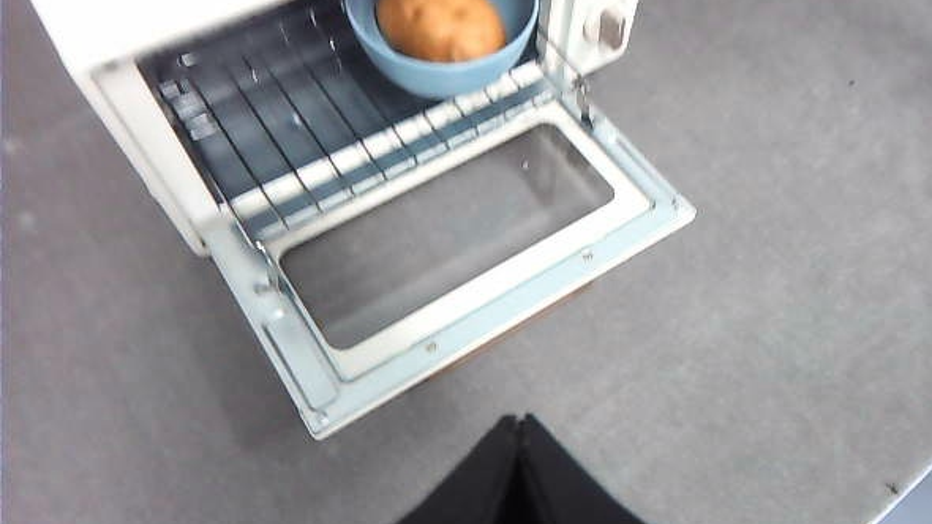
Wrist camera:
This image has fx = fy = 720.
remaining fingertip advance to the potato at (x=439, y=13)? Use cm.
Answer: 38.9 centimeters
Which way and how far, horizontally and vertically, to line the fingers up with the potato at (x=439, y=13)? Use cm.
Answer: 5.1 centimeters left and 7.9 centimeters up
